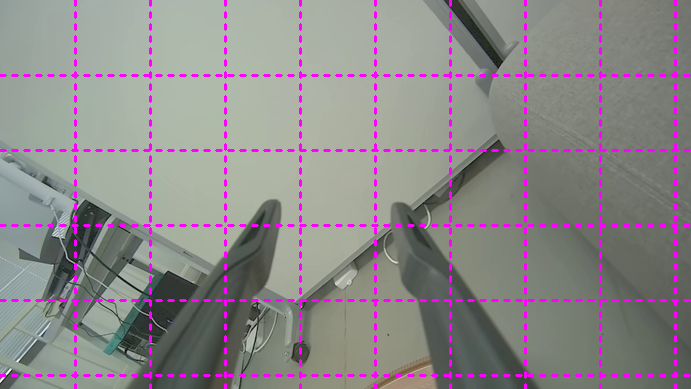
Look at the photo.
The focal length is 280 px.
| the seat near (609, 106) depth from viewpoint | 23.1 cm |
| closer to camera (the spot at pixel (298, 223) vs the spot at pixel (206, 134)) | the spot at pixel (206, 134) |
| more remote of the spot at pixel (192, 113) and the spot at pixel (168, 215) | the spot at pixel (168, 215) |
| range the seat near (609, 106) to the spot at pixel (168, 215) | 98.8 cm |
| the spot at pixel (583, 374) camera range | 40.7 cm |
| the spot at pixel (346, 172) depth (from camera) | 78.8 cm |
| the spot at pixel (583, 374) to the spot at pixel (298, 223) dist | 71.3 cm |
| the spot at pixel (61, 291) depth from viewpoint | 110.0 cm |
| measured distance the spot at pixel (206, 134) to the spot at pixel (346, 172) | 38.3 cm |
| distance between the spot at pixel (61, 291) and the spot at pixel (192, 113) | 110.8 cm |
